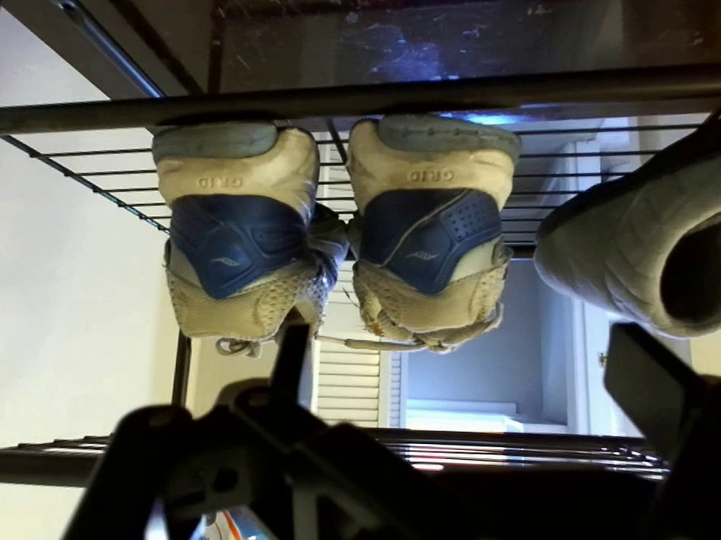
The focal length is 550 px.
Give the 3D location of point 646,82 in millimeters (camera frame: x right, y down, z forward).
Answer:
(120, -79, 232)

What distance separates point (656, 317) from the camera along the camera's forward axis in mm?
316

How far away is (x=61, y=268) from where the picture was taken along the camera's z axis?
81.8 centimetres

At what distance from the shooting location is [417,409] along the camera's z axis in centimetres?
270.0

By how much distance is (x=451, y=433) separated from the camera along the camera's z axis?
19.00 inches

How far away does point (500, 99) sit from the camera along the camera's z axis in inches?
9.50

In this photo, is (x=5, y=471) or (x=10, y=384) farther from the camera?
(x=10, y=384)

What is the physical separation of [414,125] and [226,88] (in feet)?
1.10

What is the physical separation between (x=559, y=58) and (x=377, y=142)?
273 mm

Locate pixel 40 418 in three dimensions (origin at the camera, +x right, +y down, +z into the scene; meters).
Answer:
(-0.459, 0.214, 0.788)

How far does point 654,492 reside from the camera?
3.20 inches

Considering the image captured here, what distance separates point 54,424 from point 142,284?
0.972ft

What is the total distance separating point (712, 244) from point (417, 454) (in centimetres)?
25.5

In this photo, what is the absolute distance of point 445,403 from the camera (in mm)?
2690

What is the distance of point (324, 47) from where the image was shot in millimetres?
451

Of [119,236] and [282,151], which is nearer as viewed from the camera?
[282,151]

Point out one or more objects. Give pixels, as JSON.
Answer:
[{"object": "black wire rack", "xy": [324, 105]}]

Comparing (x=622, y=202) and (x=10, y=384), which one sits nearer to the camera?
(x=622, y=202)
